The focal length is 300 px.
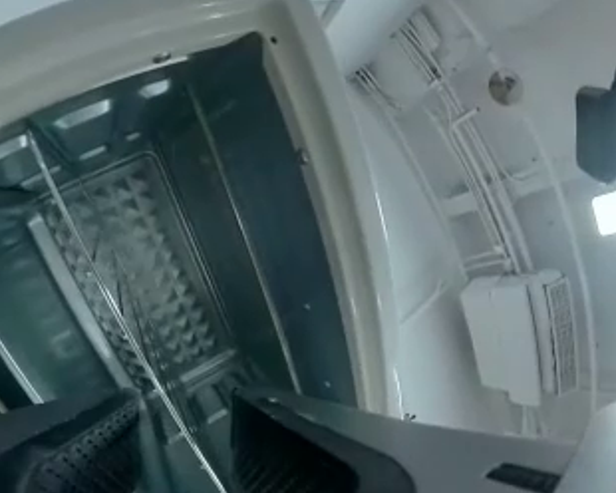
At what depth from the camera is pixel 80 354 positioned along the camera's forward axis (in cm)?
25.0

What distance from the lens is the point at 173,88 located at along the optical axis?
13.1 cm

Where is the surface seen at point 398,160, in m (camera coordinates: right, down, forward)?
(0.769, -0.698, 2.566)

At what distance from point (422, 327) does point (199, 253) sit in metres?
2.45

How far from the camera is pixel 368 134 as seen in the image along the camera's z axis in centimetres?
246.9

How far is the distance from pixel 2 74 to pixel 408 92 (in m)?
2.66

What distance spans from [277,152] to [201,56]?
5.7 centimetres

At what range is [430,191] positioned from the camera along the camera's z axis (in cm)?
262.7

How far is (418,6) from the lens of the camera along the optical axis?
1804 mm

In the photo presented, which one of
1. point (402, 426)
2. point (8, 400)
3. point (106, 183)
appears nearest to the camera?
point (402, 426)

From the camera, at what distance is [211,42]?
10.2cm

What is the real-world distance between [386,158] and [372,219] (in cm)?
253.7

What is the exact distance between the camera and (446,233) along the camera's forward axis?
269.4 cm

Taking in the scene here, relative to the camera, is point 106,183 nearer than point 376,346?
No

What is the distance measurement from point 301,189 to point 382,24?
2247 mm

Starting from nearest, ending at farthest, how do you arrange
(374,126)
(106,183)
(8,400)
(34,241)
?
1. (8,400)
2. (34,241)
3. (106,183)
4. (374,126)

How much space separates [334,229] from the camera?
149 millimetres

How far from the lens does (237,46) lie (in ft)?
0.38

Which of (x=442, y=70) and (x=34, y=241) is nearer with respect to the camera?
(x=34, y=241)

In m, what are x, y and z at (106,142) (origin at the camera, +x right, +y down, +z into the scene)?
(-0.142, -0.079, 0.176)

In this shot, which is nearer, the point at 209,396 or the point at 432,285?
the point at 209,396

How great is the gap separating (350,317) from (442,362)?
278.4 cm

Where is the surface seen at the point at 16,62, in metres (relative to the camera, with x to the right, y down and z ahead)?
(-0.083, -0.059, 0.053)
